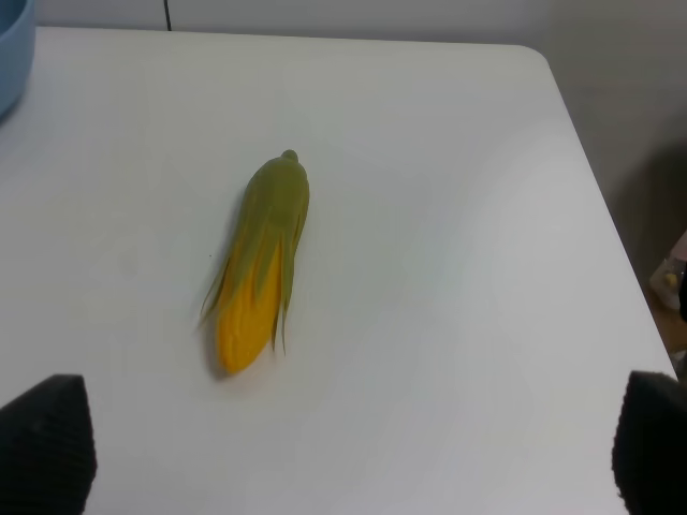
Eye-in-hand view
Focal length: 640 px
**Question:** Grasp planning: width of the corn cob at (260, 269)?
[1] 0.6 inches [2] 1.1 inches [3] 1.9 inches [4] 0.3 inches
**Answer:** [3]

